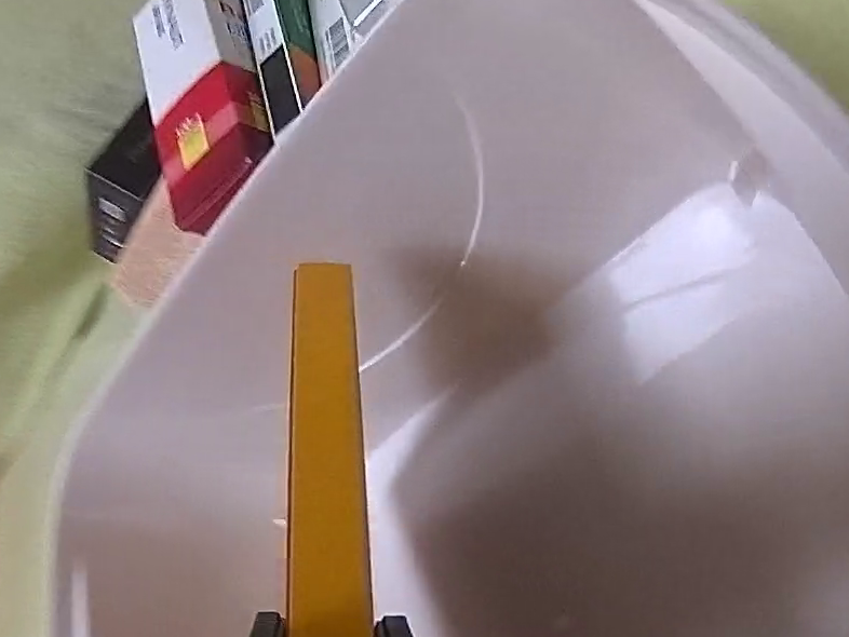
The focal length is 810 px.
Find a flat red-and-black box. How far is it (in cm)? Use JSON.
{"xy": [327, 568], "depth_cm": 12.9}
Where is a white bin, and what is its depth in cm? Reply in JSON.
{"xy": [831, 416], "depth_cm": 17.3}
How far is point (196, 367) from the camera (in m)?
0.26
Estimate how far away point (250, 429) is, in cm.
29.2
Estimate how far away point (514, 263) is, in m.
0.23
